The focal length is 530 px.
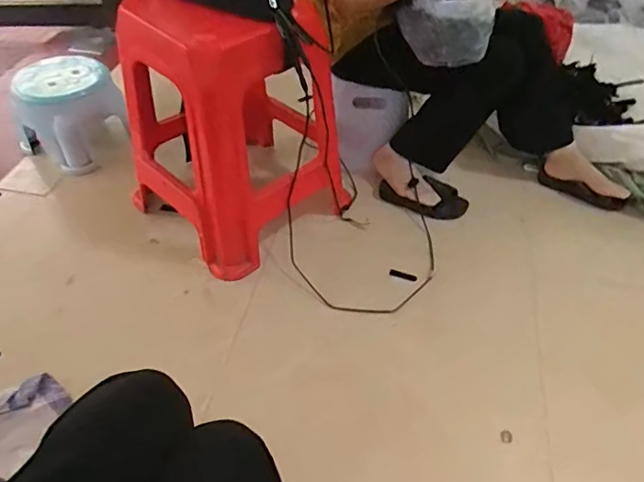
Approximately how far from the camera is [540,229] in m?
1.252

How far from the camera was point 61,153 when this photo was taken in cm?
129.5

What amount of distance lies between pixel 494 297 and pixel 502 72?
521 millimetres

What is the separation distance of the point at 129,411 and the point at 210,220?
2.097 feet

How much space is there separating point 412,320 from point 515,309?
0.280m

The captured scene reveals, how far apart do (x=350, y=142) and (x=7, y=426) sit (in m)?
0.936

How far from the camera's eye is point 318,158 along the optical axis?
116.5 cm

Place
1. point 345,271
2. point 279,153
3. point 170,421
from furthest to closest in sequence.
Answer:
point 279,153, point 345,271, point 170,421

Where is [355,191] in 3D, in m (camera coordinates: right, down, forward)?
(0.085, -0.127, 1.349)

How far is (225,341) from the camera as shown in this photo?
1021 millimetres

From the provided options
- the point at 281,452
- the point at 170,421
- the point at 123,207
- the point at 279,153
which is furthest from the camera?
the point at 279,153

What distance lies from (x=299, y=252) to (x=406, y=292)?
0.797 ft

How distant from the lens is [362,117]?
4.318 feet

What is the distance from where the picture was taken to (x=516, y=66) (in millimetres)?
1222

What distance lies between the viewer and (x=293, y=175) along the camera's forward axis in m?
1.115

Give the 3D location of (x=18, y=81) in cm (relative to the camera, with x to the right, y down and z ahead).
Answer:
(-65.3, -34.4, 116.2)

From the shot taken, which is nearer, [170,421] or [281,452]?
[170,421]

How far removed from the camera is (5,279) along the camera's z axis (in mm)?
1028

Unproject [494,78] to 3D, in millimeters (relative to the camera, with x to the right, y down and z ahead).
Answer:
(403, -379, 1219)

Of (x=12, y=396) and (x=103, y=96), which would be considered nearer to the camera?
(x=12, y=396)

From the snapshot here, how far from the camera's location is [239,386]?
0.963 meters

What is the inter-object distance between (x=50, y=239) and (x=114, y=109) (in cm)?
33.1

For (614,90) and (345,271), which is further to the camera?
(614,90)
